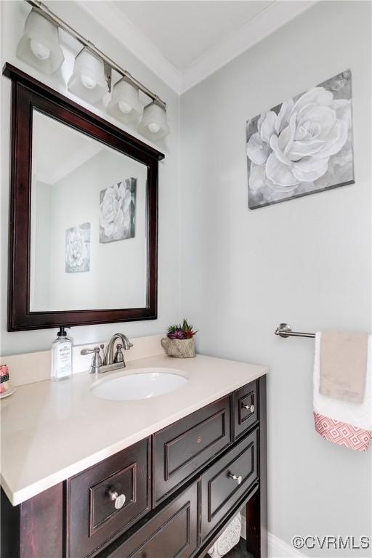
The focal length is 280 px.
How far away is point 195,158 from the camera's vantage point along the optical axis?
165 cm

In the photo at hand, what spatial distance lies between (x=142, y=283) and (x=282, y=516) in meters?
1.25

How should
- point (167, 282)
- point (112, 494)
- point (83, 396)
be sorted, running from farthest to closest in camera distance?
point (167, 282), point (83, 396), point (112, 494)

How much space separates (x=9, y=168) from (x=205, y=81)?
4.03 feet

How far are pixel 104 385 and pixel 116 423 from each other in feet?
1.27

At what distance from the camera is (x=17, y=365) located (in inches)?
37.9

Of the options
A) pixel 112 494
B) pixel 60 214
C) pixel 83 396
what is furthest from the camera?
pixel 60 214

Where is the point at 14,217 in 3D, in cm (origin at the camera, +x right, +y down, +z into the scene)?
(-60, -22, 98)

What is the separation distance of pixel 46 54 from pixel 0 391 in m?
1.17

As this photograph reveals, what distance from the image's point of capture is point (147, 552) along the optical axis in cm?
71

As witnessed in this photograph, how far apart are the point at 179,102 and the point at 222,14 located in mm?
495

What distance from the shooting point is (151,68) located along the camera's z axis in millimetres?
1555

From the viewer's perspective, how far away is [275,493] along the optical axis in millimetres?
1271

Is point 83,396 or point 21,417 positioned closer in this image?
point 21,417

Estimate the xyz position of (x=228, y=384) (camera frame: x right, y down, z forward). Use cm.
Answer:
(15, 38, 101)

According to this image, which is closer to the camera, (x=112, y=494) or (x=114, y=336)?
(x=112, y=494)

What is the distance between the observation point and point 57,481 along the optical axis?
0.53 meters

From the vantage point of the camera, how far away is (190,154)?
5.51 feet

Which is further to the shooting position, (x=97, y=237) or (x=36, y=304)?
(x=97, y=237)

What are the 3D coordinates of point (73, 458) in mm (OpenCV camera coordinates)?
(-229, 366, 571)

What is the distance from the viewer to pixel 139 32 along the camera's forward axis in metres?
1.41

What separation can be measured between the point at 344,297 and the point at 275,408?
1.94 ft

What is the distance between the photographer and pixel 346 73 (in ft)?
3.64
